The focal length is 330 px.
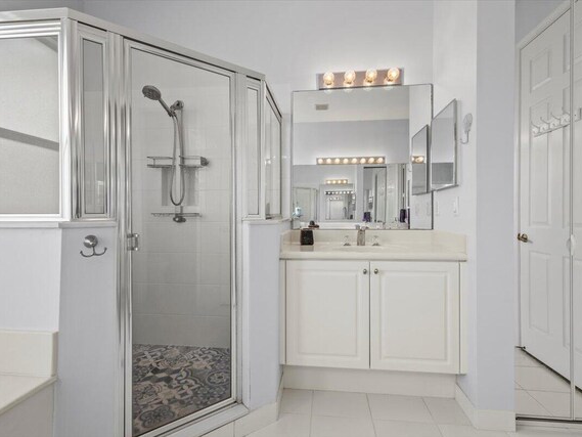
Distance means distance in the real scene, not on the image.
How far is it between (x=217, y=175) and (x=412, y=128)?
1.65m

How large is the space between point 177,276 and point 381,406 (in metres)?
1.43

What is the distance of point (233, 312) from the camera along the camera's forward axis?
182 cm

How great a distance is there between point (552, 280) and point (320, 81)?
83.7 inches

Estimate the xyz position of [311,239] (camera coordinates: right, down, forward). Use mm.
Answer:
(156, 164, 2553)

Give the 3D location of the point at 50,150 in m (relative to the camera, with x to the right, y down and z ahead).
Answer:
(-0.98, -0.27, 1.36)

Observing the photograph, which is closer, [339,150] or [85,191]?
[85,191]

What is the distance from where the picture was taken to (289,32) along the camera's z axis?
273 cm

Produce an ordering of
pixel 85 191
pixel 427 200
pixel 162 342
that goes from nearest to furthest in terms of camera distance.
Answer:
pixel 85 191 < pixel 162 342 < pixel 427 200

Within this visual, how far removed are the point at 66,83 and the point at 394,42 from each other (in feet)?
7.57

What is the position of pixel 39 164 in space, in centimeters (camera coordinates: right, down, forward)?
(-103, -22, 137)

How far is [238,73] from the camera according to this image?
1837 mm

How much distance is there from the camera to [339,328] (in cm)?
204

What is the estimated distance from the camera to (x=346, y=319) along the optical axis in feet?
6.68

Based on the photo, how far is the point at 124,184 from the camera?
1.49 metres

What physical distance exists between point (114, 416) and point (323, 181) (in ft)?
6.59

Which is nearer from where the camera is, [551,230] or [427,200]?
[551,230]

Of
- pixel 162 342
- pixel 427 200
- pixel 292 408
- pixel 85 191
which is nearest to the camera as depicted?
pixel 85 191

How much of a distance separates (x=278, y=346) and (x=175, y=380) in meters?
0.60

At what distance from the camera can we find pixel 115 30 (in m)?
1.44

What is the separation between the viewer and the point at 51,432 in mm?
1277

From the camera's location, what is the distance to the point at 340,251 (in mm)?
2168

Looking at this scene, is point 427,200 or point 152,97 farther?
point 427,200
